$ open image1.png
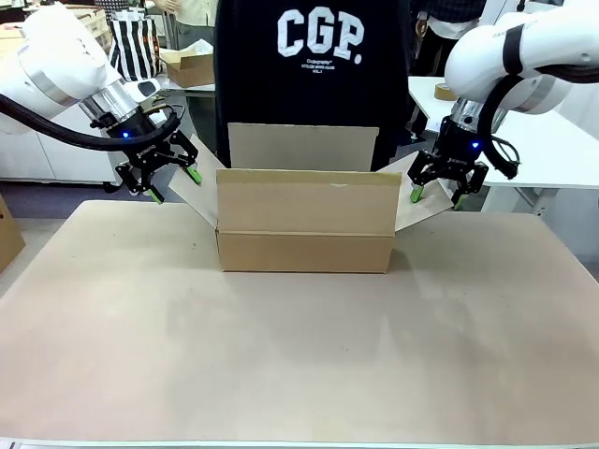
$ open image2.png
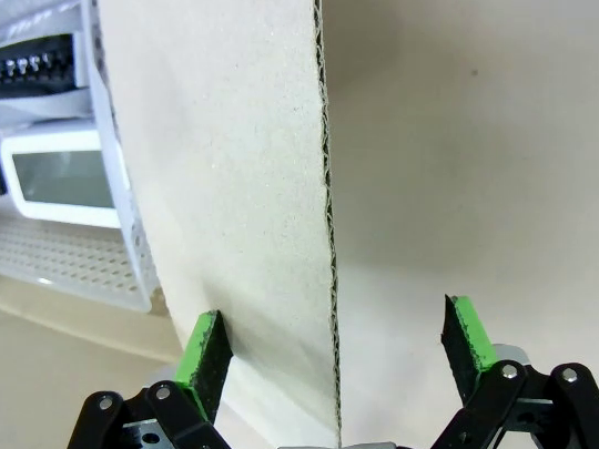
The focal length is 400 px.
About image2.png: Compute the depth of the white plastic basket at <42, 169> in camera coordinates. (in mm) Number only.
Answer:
310
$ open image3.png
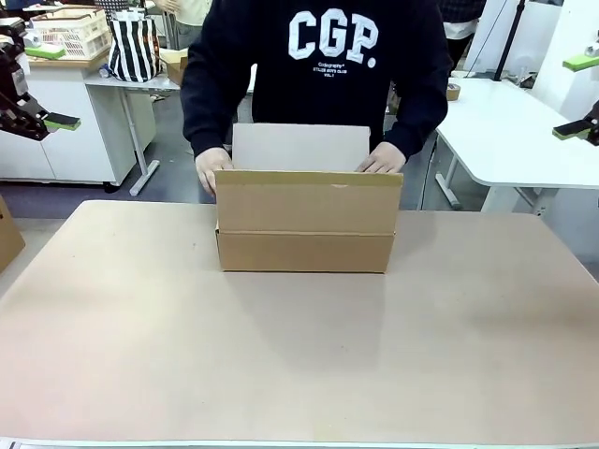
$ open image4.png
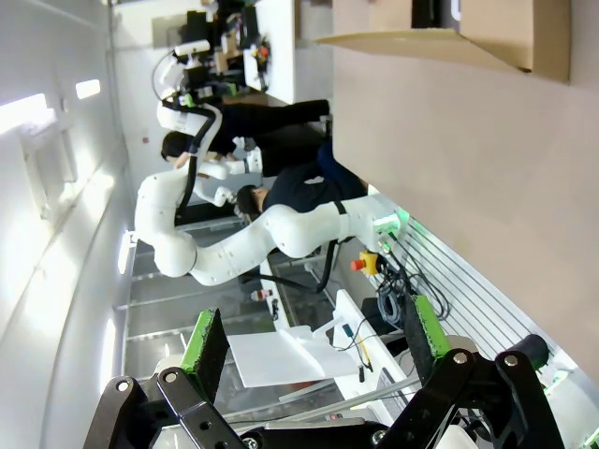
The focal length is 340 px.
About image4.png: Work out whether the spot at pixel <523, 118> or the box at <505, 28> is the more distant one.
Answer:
spot at pixel <523, 118>
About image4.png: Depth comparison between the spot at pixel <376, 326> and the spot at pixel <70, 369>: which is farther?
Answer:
spot at pixel <70, 369>
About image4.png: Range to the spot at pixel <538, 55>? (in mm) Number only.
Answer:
264
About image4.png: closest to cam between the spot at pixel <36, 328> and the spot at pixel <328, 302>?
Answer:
spot at pixel <36, 328>
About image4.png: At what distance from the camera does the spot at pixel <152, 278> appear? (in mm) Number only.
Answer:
4094
